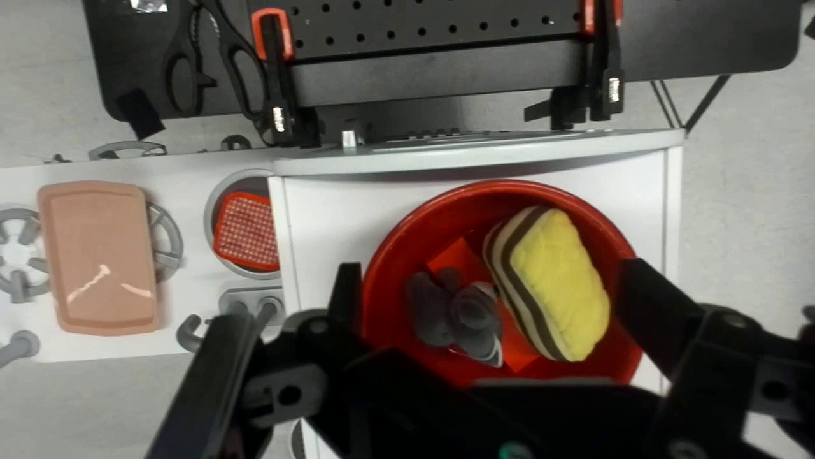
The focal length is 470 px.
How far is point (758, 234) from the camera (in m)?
1.14
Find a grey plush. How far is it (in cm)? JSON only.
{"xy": [461, 312], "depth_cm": 25.2}
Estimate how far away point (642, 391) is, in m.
0.10
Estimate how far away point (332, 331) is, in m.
0.11
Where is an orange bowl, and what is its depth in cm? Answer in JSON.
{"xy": [502, 187], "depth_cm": 24.1}
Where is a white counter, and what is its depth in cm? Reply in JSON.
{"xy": [318, 224], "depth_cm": 29.7}
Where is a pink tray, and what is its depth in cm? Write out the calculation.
Location: (99, 255)
Edge pixels: (89, 181), (110, 335)
Span in the image = sqrt((110 - 89)^2 + (335 - 181)^2) = 155 px
True span ≈ 22.7 cm
Depth = focal length * true span / span in the image = 470 * 22.7 / 155 = 68.8 cm
